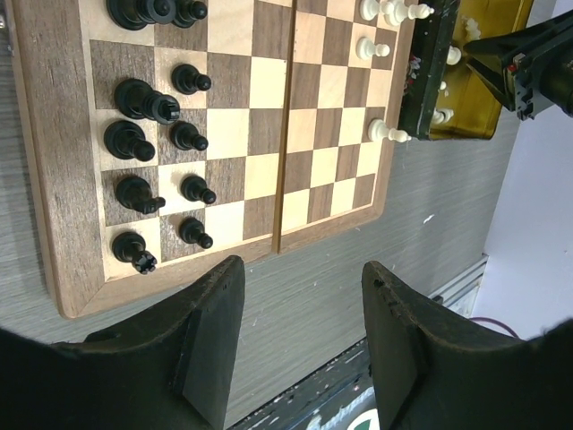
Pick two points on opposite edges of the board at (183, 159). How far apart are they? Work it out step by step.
True size ≈ 14.5 cm
Opposite edges: (29, 159), (279, 159)
Apparent size = 279 - 29 = 250 px
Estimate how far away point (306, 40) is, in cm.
25.6
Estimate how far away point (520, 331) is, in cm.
80.5
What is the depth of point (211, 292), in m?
0.102
